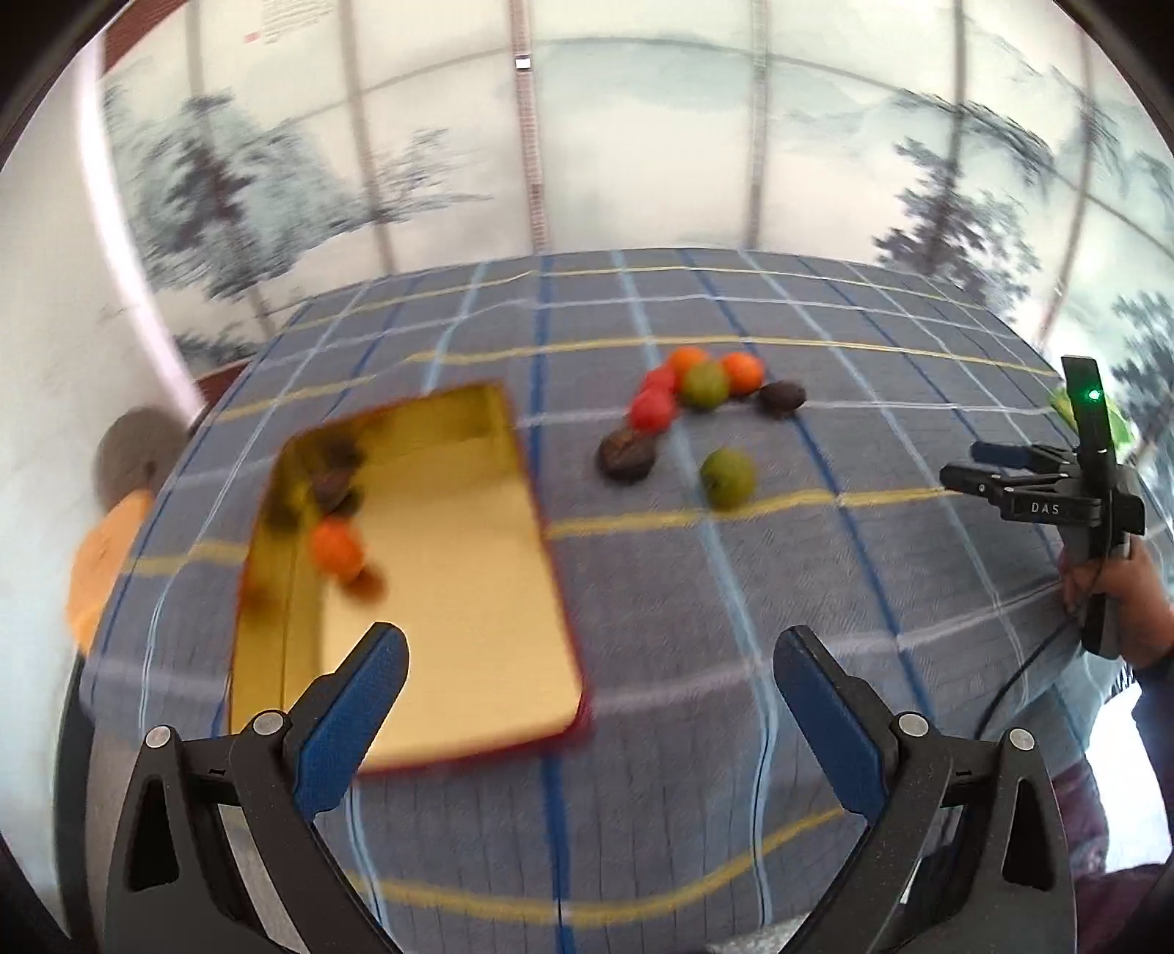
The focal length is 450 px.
**Given the wrinkled dark-brown round fruit seen at <625, 455> and the orange seen at <743, 369>, return the one closer to the camera.**
The wrinkled dark-brown round fruit

**open gripper how much for the wrinkled dark-brown round fruit seen at <625, 455>? A rough figure will do.**
37 mm

